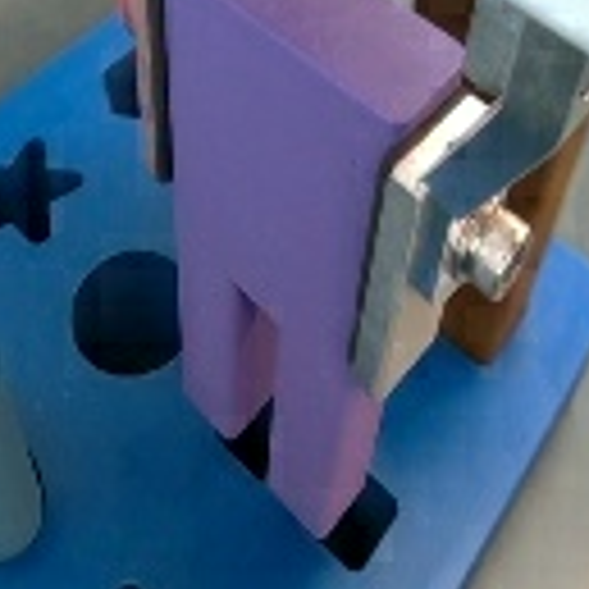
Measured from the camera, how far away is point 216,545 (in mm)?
199

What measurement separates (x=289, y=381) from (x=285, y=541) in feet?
0.169

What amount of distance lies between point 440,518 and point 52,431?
119 millimetres

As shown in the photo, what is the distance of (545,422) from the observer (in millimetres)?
228

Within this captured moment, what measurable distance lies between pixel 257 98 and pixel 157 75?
0.031 meters

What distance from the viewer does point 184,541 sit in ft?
0.654

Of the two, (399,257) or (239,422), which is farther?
(239,422)

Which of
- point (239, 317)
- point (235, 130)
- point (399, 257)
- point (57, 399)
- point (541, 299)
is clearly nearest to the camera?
point (399, 257)

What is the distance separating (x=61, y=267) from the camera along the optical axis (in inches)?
9.83

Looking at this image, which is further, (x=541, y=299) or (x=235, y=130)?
(x=541, y=299)

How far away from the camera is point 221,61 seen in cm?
13.6

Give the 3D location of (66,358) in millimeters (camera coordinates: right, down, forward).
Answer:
(-75, 16, 229)

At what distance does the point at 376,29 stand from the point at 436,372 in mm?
124

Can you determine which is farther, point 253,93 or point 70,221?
point 70,221

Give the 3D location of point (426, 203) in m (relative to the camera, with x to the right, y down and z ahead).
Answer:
(0.020, -0.010, 0.113)

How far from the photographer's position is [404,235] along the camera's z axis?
117mm

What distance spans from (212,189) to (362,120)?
0.046 metres

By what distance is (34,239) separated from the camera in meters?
0.273

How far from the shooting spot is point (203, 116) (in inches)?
5.76

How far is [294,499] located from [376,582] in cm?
3.0

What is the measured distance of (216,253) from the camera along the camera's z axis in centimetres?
16.4

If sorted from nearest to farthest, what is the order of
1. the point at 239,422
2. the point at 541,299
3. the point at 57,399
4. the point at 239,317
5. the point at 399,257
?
the point at 399,257 → the point at 239,317 → the point at 239,422 → the point at 57,399 → the point at 541,299

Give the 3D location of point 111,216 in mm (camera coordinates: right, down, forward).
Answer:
(-68, -21, 264)
